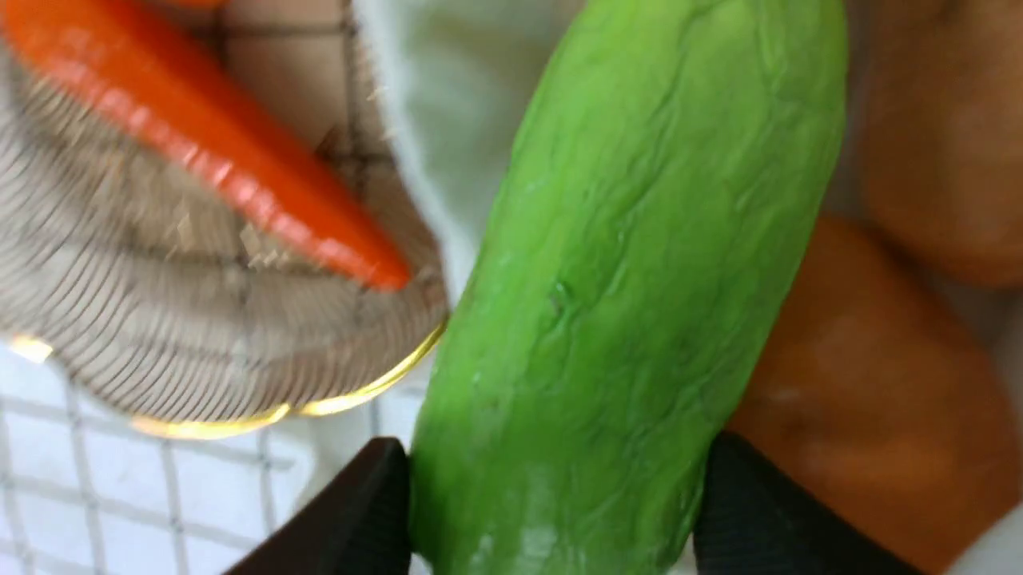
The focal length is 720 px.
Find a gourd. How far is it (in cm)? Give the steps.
Position in the image: (639, 303)
Endpoints: (486, 232), (768, 334)
Size in pixels = √((768 - 486)² + (334 - 232)²) = 300 px
Physical size ≈ 4.0 cm
Distance from the camera = focal length · physical size / size in pixels = 720 · 4.0 / 300 = 9.6 cm
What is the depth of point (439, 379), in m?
0.10
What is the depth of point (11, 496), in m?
0.30
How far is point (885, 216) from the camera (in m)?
0.15
